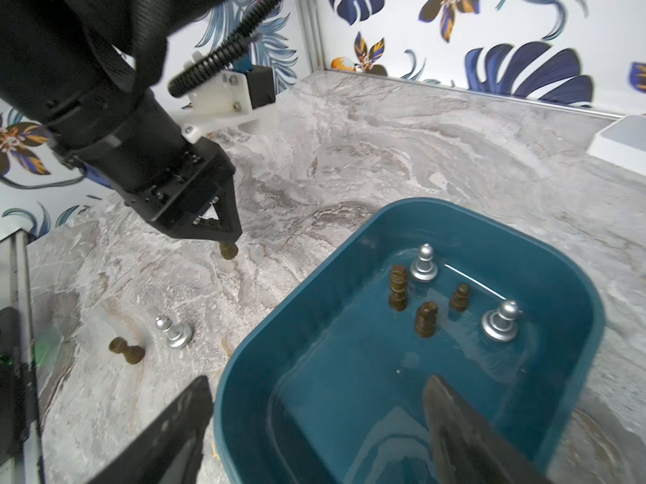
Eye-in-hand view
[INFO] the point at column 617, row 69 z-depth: 38.3cm
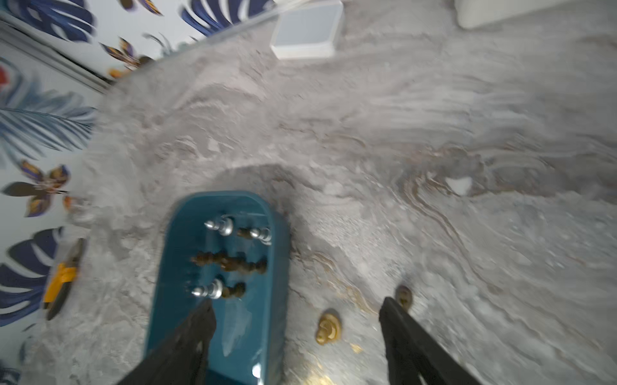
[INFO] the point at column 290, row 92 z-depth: 34.1cm
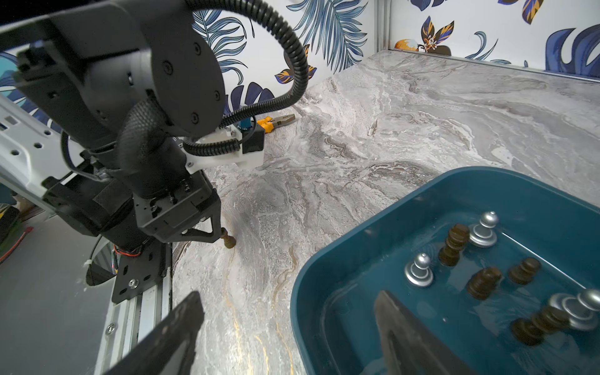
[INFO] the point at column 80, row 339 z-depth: 26.7cm
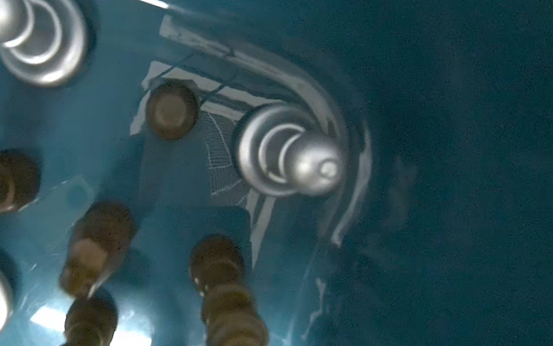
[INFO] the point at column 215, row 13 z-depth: 11.0cm
